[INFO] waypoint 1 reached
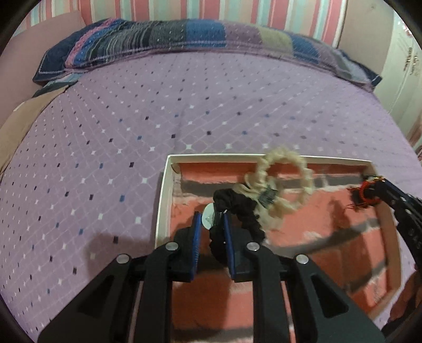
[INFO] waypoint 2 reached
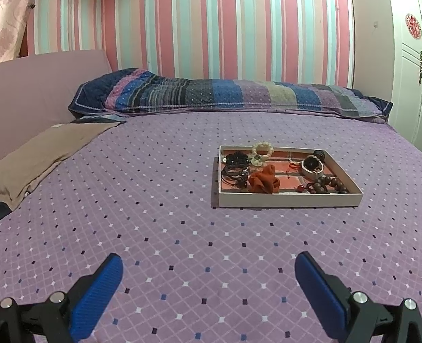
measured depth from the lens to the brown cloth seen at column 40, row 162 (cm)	59
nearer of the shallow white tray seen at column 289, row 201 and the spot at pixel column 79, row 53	shallow white tray seen at column 289, row 201
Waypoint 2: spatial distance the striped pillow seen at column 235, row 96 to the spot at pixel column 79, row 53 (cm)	127
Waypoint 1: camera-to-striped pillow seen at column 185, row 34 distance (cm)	49
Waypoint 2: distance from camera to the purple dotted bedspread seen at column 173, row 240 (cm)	33
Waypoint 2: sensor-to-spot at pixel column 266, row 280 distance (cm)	26
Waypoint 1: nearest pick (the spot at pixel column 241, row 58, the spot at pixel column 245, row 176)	spot at pixel column 245, row 176
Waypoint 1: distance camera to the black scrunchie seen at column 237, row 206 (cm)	13
